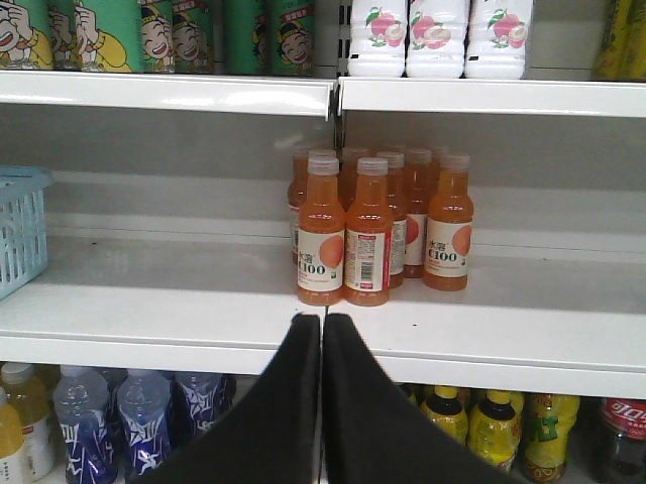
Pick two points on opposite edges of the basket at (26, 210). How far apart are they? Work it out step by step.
Physical size ≈ 16.8 cm
Opposite edges: (26, 167), (26, 281)
Size in pixels = 281 - 167 = 114 px
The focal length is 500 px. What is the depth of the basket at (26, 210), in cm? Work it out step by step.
Distance = focal length × physical size / size in pixels = 500 × 16.8 / 114 = 73.7 cm
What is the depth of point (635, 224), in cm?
83.6
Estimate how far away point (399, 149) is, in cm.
75.7
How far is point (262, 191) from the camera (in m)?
0.869
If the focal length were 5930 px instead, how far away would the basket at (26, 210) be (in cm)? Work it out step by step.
Distance = focal length × physical size / size in pixels = 5930 × 16.8 / 114 = 873.9 cm
